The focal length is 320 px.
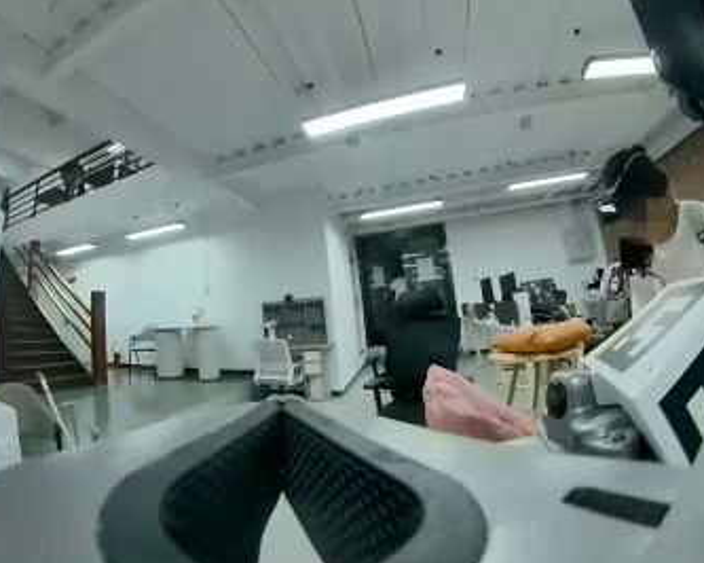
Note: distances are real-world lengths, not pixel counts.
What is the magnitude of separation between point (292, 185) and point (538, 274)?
15.018ft

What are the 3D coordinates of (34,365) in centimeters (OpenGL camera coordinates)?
(-362.1, -111.7, -257.3)

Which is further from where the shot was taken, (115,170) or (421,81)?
(115,170)

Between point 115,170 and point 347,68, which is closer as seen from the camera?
point 347,68

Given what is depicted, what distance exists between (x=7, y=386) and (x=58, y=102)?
185.5cm

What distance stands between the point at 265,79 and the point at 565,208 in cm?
589.4

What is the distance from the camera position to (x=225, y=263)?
14.098 feet

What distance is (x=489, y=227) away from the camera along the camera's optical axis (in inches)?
228.08

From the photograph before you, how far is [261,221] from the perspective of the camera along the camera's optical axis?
14.158 ft

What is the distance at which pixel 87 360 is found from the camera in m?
3.444

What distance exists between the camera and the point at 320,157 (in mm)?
3510

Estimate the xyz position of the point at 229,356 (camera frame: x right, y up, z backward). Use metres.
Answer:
(-1.645, -1.067, -4.129)

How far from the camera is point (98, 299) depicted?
3.342m

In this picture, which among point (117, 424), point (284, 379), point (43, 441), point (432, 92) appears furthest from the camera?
point (284, 379)

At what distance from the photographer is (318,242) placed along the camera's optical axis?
4217 millimetres

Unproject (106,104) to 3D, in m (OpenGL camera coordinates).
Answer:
(-1.773, 1.318, -1.698)

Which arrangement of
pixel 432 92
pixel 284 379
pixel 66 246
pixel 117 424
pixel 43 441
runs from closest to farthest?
pixel 43 441, pixel 432 92, pixel 117 424, pixel 284 379, pixel 66 246

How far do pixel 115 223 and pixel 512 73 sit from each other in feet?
18.535

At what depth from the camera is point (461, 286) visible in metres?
5.771

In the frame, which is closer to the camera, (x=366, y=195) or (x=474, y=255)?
(x=366, y=195)

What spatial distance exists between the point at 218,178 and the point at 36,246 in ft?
12.316

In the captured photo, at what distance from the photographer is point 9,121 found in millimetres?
3467

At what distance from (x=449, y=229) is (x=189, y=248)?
4.526m
